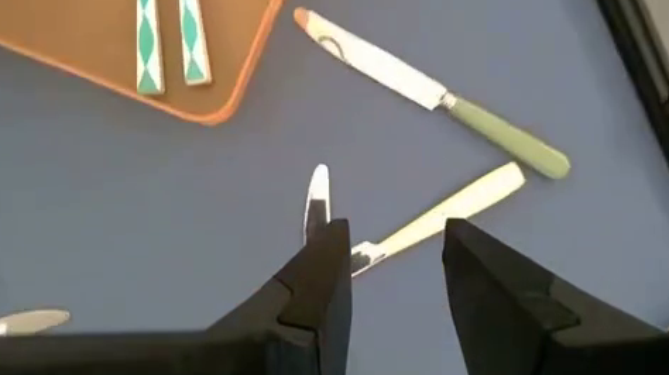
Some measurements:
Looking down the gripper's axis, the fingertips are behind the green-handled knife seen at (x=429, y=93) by 21.8 cm.
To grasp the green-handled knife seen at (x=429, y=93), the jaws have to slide right.
